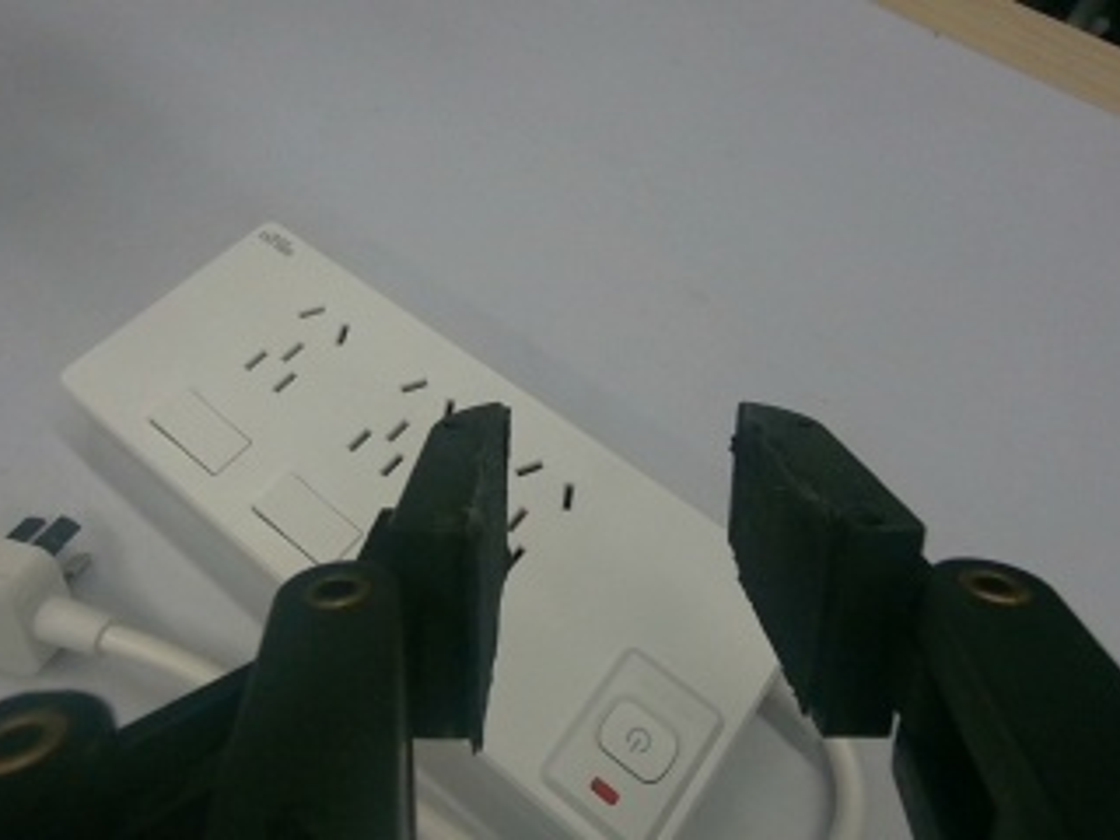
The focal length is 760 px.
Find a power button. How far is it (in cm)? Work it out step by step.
Position in the image: (635, 740)
Edge pixels: (607, 714), (671, 769)
Size in the image = √((671 − 607)² + (769 − 714)²) = 84 px
Real size ≈ 1.9 cm
Depth = focal length × real size ÷ size in the image = 760 × 1.9 ÷ 84 = 17.2 cm
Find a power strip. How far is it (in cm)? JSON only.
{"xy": [271, 390], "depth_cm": 22.5}
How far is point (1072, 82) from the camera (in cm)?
37.3
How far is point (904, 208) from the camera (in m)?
0.310
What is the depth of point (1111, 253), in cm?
30.2
